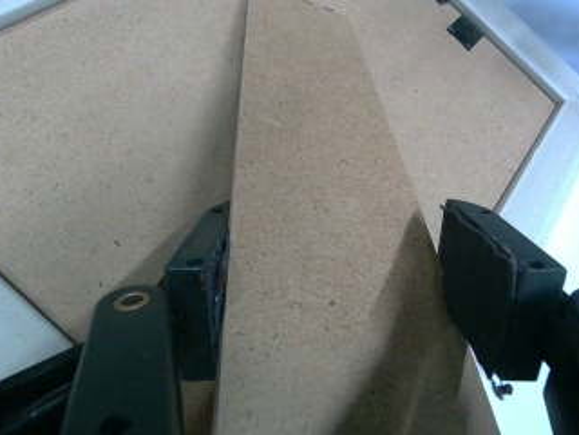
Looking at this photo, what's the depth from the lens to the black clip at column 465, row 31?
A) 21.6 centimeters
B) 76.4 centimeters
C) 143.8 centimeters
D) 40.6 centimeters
A
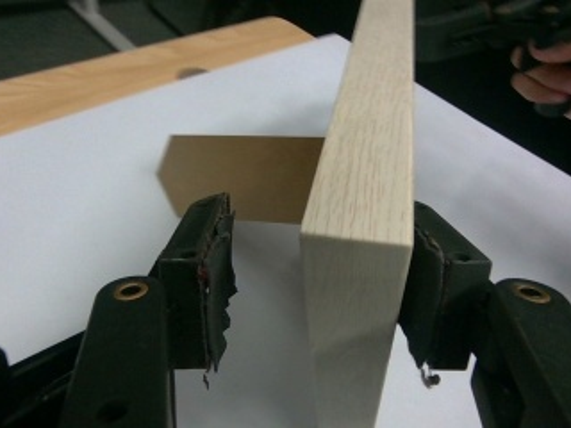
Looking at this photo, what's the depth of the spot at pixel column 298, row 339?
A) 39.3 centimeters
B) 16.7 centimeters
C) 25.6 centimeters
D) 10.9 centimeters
C
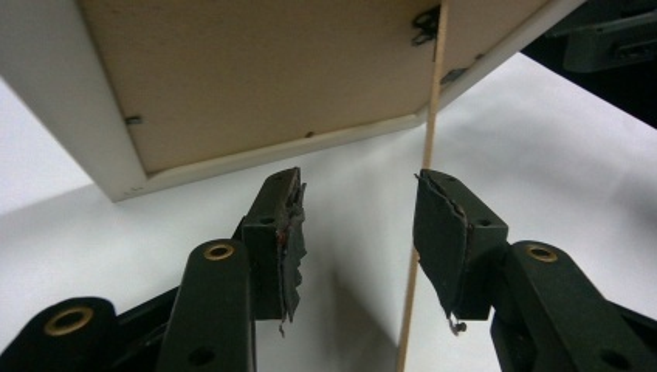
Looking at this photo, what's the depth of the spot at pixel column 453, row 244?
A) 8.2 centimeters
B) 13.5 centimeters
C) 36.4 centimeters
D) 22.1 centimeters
A
